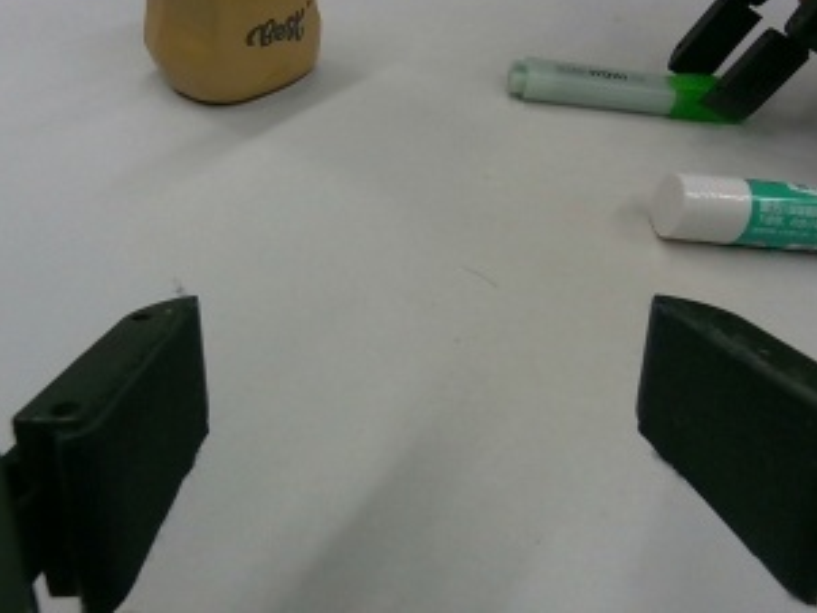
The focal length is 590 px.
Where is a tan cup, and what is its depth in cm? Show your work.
Pixel: (229, 31)
Edges: (145, 33), (318, 33)
Apparent span = 318 - 145 = 173 px
True span ~ 8.0 cm
Depth = focal length * true span / apparent span = 590 * 8.0 / 173 = 27.3 cm
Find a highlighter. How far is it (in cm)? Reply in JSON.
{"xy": [601, 88], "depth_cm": 29.0}
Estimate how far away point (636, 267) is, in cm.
22.2
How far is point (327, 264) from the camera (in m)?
0.211
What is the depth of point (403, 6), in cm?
37.4
